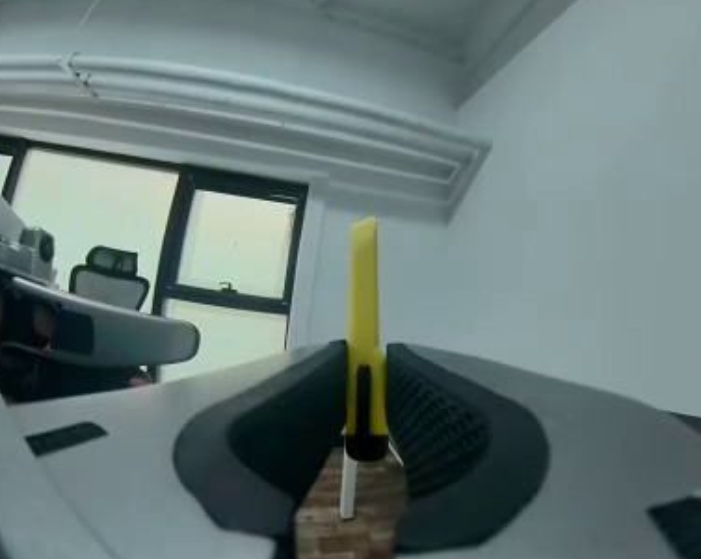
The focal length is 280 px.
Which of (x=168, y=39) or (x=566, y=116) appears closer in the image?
(x=566, y=116)

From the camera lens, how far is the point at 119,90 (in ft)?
4.306

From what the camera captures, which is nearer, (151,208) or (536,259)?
(536,259)

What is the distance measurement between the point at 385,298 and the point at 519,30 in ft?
7.497

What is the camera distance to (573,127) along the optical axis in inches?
39.06

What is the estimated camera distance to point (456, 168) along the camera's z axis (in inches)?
79.73

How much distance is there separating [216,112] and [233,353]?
1805 mm

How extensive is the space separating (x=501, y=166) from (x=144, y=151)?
261.0 cm

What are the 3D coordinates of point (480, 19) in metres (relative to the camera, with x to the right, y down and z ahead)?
(1.214, -2.304, 1.706)

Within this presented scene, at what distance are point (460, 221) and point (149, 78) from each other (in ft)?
7.727

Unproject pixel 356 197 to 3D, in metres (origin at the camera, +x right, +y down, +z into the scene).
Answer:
(0.039, -0.595, 2.007)

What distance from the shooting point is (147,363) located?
0.441 ft

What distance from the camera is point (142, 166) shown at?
76.79 inches

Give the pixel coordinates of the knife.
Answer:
(365,329)

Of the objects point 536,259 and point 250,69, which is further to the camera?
point 250,69

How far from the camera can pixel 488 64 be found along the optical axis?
175.6cm

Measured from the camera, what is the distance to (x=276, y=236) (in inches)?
87.78

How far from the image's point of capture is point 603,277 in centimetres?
93.8
